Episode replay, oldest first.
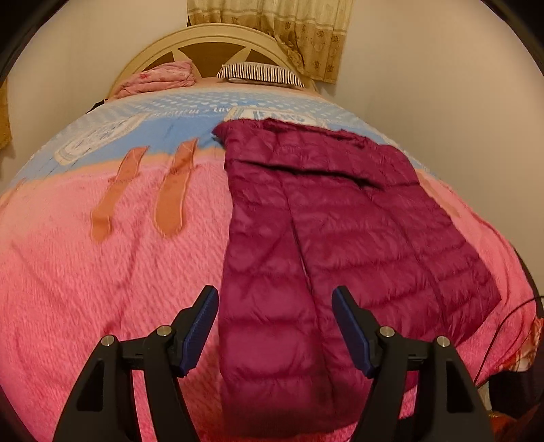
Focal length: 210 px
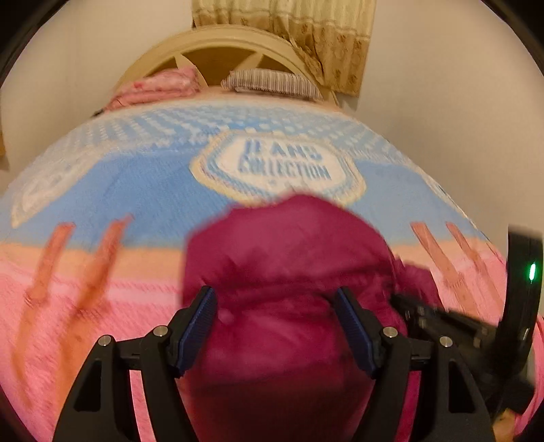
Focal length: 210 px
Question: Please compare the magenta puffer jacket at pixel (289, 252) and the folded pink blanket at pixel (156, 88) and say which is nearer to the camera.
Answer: the magenta puffer jacket

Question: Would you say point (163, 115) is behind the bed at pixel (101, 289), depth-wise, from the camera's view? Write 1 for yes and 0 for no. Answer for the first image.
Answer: 1

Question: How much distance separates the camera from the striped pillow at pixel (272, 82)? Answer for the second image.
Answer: 103.1 cm

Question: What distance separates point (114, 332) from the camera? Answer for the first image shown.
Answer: 13.1 cm

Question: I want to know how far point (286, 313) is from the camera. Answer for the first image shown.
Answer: 16.8 cm

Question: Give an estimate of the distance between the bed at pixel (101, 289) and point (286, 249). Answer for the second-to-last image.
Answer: 19.9 cm

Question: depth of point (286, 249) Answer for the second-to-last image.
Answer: 21.3 cm

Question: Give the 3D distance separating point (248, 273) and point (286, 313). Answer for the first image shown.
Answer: 5.1 cm

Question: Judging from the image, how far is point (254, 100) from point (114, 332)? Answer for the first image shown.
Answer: 89.1 cm

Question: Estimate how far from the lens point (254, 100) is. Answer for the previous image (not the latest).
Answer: 74.6 cm

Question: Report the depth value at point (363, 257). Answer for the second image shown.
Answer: 13.2 cm

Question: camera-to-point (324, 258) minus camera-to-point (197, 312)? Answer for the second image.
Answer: 4.1 cm

